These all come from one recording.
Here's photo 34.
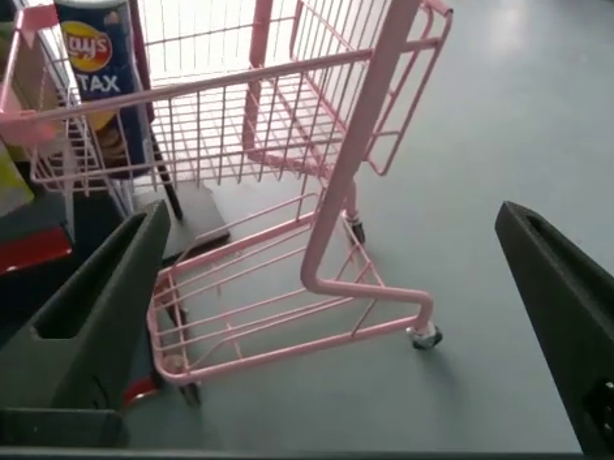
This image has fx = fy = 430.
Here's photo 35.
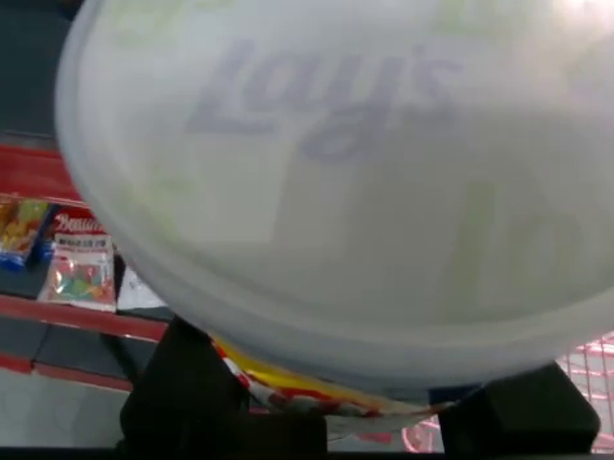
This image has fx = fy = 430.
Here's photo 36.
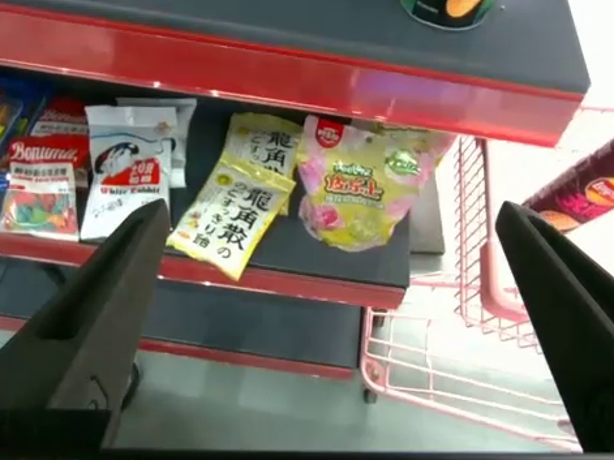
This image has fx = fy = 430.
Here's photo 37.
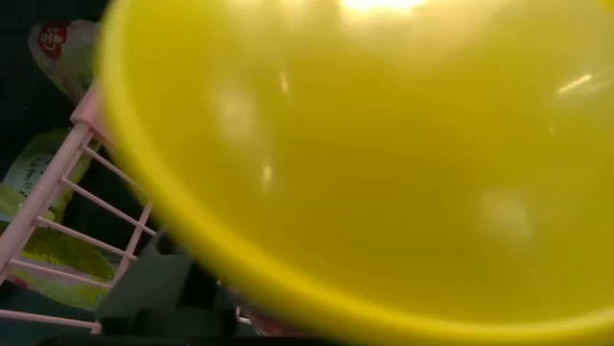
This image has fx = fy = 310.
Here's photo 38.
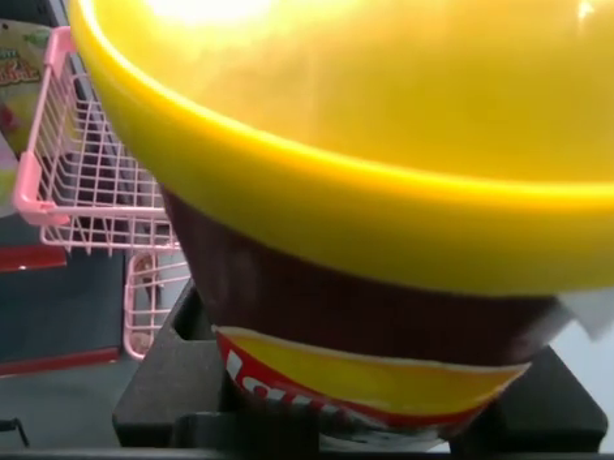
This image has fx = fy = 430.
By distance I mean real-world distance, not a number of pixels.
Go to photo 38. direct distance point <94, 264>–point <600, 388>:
1.43 meters
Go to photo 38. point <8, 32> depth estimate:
0.60 meters
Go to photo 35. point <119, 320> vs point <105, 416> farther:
point <105, 416>
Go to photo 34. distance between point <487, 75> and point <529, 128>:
0.39 meters
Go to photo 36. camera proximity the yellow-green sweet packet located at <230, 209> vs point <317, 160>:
point <317, 160>
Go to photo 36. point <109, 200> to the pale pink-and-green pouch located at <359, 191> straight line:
0.38 meters
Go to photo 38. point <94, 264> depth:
1.03 meters
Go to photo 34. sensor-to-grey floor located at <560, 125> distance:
1.63 meters
